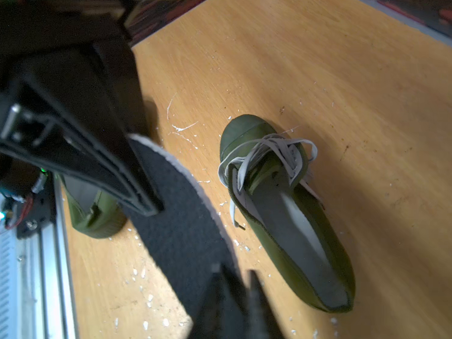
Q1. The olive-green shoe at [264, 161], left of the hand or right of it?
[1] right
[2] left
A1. 1

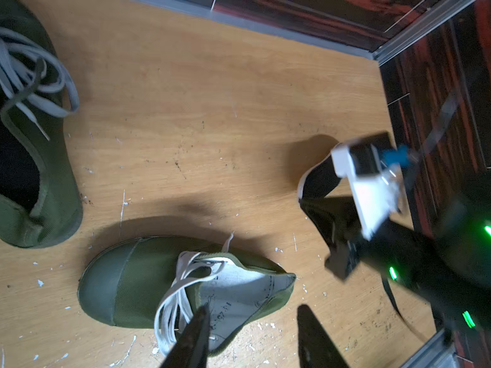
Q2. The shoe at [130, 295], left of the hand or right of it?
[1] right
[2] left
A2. 2

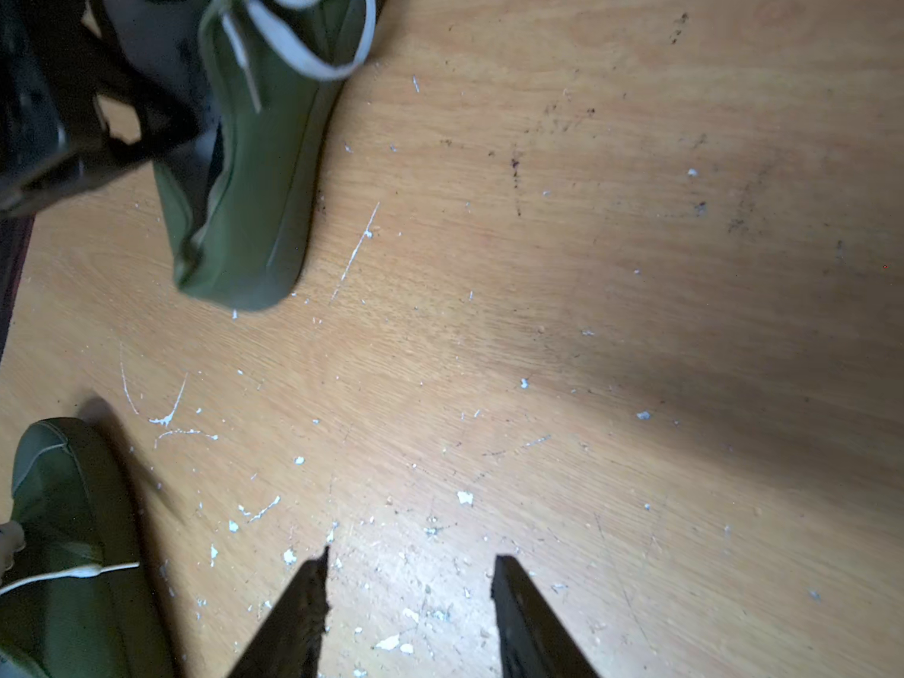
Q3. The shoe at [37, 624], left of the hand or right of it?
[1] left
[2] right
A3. 1

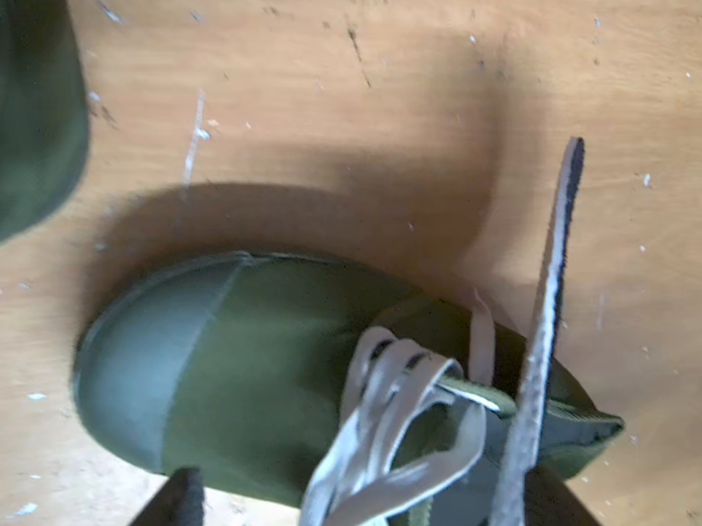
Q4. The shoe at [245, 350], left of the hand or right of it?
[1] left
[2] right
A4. 1

